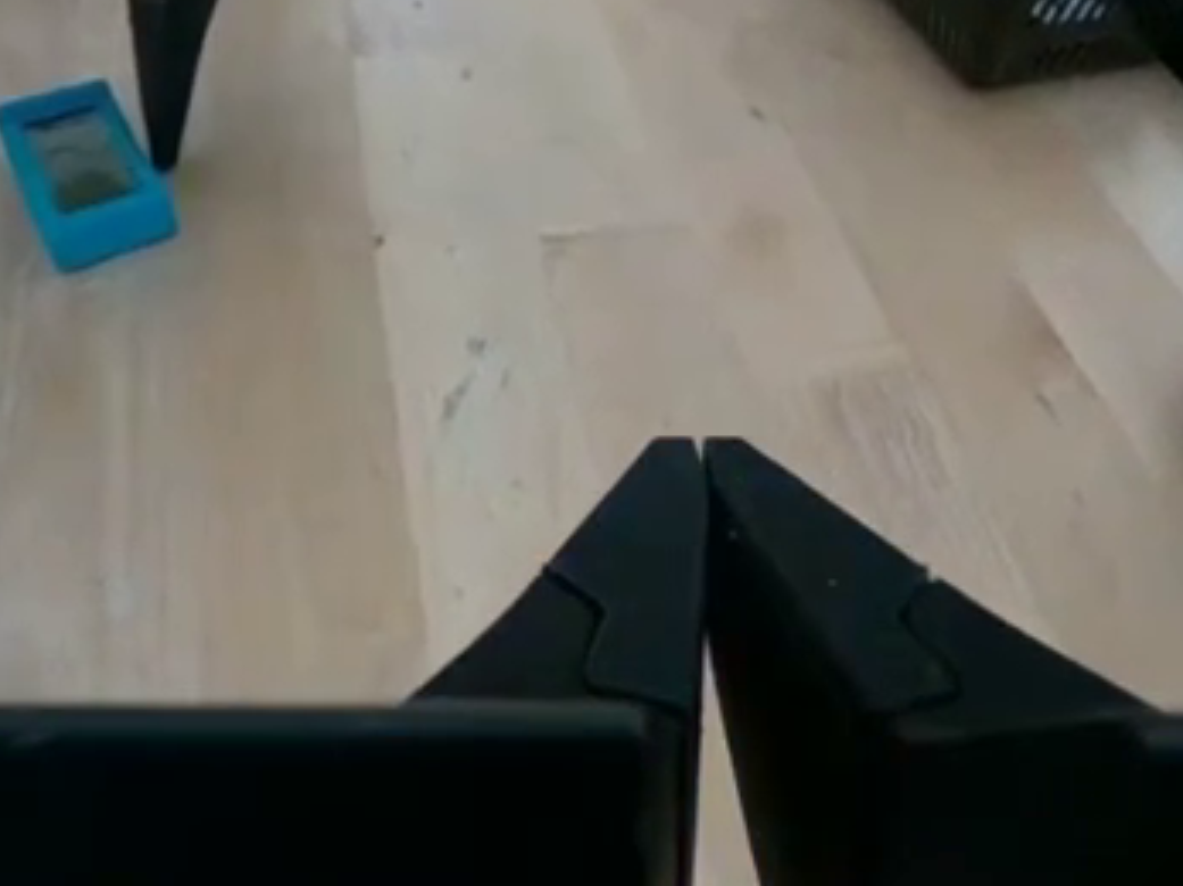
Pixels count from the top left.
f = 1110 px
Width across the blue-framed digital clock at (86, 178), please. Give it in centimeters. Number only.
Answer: 3.4
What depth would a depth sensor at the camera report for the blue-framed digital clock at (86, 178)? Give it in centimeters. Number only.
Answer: 31.6
